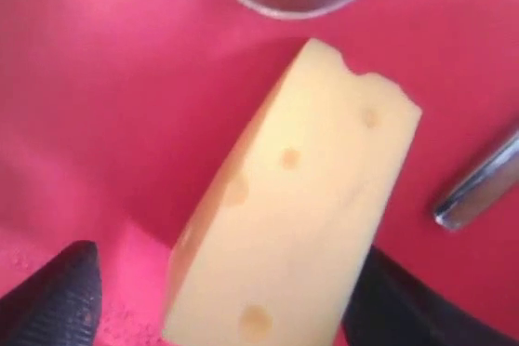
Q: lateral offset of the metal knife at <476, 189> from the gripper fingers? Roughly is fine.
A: Right 6 cm
